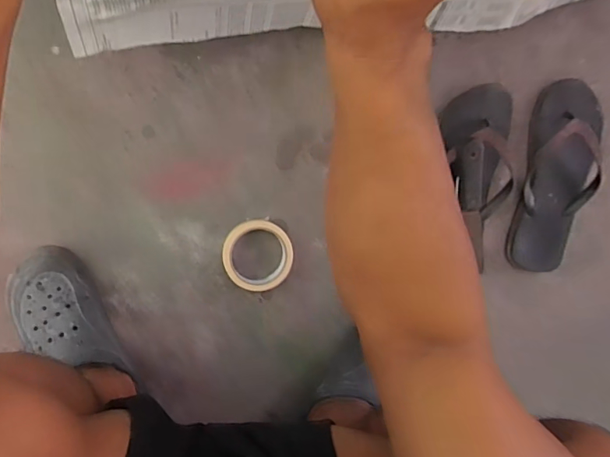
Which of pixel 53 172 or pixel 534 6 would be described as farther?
pixel 534 6

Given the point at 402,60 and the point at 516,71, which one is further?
the point at 516,71

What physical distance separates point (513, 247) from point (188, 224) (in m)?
0.485

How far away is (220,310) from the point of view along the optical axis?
2.145 feet

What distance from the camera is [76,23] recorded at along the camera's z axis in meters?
0.457

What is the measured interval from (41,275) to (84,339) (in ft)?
0.312

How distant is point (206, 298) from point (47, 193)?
10.36 inches

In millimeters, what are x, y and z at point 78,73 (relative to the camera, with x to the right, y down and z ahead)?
(-295, -200, 563)

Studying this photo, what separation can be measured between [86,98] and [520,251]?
0.660m

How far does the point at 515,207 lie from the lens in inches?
29.01

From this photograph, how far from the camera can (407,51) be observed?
0.843 feet

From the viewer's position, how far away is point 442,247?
0.994ft

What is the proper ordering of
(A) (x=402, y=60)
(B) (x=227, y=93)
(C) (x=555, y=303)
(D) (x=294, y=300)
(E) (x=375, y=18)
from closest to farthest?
1. (E) (x=375, y=18)
2. (A) (x=402, y=60)
3. (B) (x=227, y=93)
4. (D) (x=294, y=300)
5. (C) (x=555, y=303)

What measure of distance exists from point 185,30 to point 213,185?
0.202 metres

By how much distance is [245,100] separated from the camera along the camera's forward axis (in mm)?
630

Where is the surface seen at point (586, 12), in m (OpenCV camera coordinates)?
(0.390, -0.307, 0.747)

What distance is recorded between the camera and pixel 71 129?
57.3cm

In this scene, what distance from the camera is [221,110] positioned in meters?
0.624

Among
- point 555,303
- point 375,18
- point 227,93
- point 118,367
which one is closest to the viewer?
point 375,18

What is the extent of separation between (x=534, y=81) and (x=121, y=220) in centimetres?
62.2

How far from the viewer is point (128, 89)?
0.582 m

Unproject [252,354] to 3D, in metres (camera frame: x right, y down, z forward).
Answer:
(-0.082, 0.187, 0.670)
